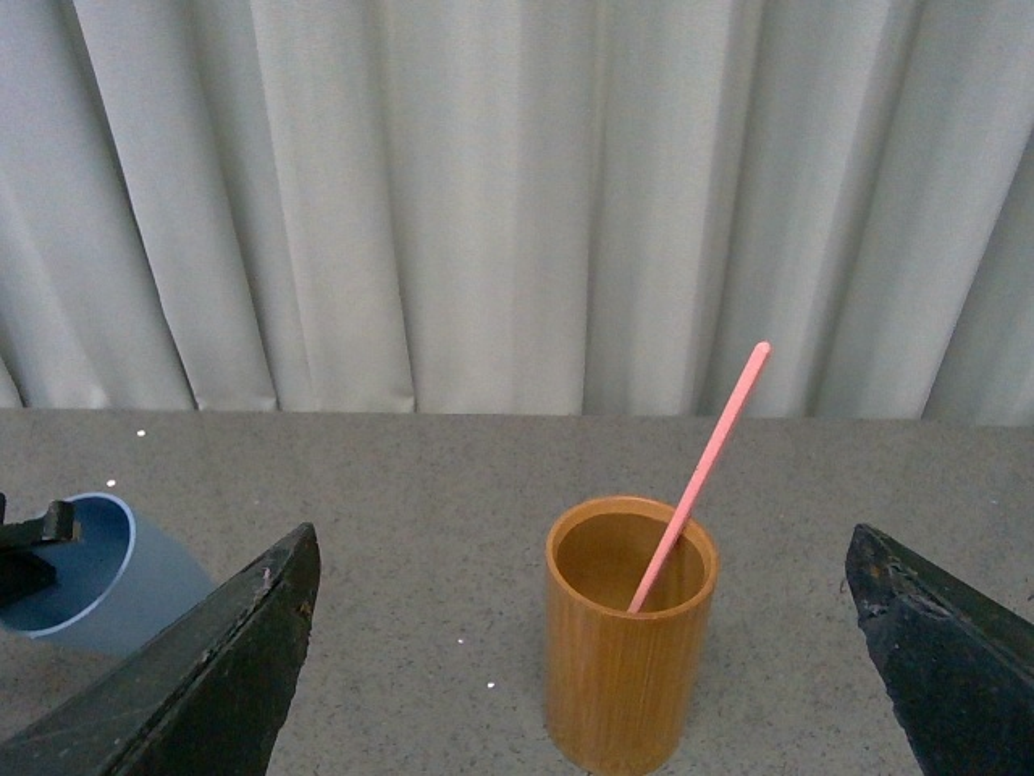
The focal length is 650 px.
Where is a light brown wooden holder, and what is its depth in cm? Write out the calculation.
Pixel: (619, 666)
Edge pixels: (546, 636), (703, 636)
Apparent size = 703 − 546 = 157 px
Actual size ≈ 7.5 cm
Depth = focal length × actual size / apparent size = 650 × 7.5 / 157 = 31.1 cm
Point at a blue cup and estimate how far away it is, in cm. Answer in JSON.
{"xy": [131, 581], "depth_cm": 31.4}
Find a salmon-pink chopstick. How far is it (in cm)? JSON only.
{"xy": [763, 348], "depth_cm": 31.0}
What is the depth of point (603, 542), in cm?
34.5
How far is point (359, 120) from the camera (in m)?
0.515
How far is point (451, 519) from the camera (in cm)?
52.3
